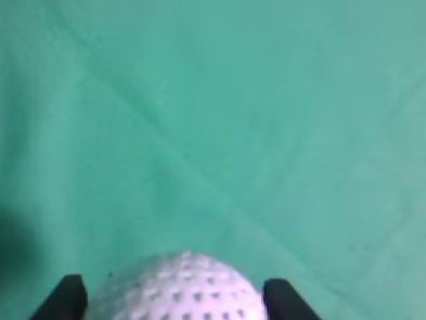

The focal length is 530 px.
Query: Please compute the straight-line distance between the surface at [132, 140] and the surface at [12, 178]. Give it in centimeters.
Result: 5.1
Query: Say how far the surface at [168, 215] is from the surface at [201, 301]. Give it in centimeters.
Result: 12.0
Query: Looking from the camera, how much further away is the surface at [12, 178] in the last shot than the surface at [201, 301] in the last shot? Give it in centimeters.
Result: 11.3
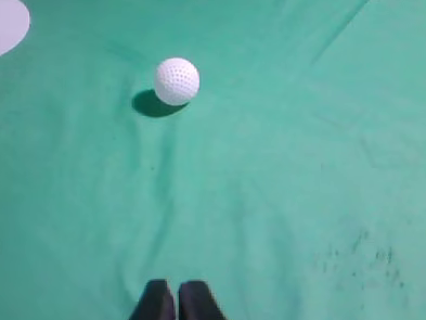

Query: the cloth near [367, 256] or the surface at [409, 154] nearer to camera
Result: cloth near [367, 256]
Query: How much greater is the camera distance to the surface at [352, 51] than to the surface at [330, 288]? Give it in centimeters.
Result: 16.3
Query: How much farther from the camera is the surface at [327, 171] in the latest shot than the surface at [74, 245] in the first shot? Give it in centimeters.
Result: 18.8
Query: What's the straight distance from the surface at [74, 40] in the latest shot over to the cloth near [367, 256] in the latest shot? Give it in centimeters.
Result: 38.6
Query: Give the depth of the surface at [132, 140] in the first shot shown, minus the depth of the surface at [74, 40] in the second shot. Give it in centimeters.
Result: -35.6
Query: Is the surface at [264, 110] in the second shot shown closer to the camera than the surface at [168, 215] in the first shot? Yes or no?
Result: no
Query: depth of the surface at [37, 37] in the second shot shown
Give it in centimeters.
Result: 58.6
